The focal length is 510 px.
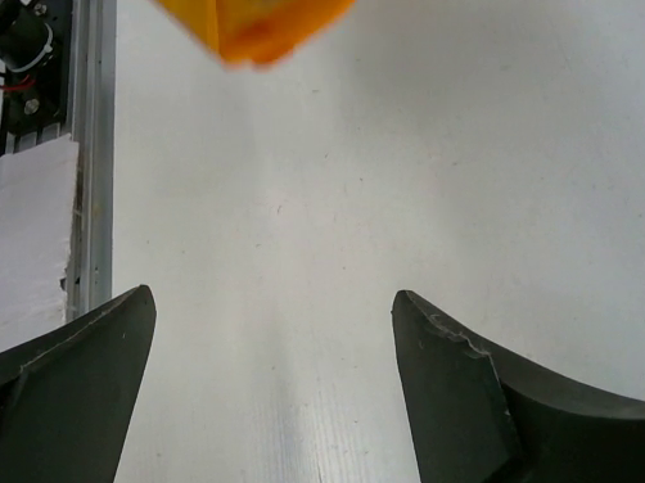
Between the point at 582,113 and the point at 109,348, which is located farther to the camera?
the point at 582,113

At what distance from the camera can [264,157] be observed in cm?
42.2

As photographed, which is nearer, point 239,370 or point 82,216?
point 239,370

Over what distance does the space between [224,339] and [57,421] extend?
28.7cm

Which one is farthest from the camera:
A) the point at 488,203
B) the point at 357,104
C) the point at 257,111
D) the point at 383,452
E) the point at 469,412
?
the point at 257,111

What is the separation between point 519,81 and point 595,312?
179mm

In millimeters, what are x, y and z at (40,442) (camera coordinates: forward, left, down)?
(81, 47, 34)

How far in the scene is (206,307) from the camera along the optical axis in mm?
383

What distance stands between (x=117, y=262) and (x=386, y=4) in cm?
32.7

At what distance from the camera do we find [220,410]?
0.349 meters

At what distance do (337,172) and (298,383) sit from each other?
163 mm

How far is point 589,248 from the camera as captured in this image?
326mm

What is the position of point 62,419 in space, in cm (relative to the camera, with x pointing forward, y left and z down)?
(8.9, 4.8, 3.3)

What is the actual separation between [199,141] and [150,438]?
25.1cm

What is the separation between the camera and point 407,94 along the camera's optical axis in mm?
407

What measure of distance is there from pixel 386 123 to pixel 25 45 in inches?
15.66

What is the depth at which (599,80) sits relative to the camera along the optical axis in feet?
1.205

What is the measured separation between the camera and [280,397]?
1.122 feet

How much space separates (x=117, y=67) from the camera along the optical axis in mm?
520

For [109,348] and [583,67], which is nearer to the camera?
[109,348]

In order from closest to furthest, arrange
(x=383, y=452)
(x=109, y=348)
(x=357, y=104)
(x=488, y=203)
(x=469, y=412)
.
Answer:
(x=469, y=412), (x=109, y=348), (x=383, y=452), (x=488, y=203), (x=357, y=104)

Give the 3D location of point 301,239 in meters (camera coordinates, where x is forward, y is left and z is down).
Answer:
(0.384, 0.017, -0.001)

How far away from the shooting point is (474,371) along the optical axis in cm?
8.9
